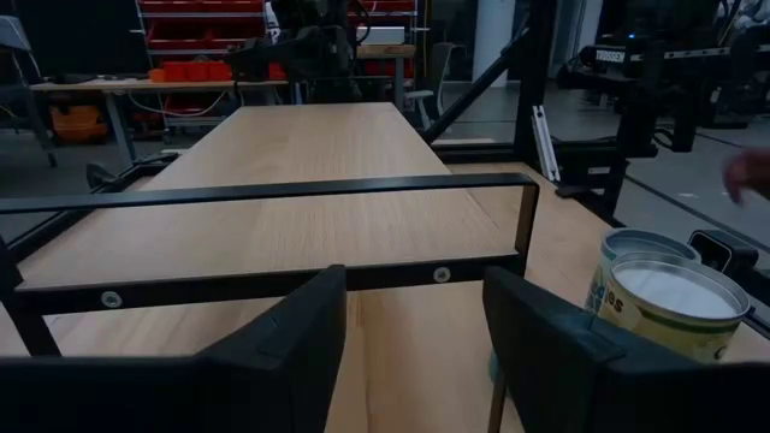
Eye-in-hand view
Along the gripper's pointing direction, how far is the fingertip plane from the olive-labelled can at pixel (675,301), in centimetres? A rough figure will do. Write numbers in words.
ten centimetres
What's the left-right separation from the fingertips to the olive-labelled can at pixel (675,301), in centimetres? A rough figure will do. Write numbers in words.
right sixteen centimetres
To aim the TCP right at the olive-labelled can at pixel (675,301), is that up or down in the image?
down
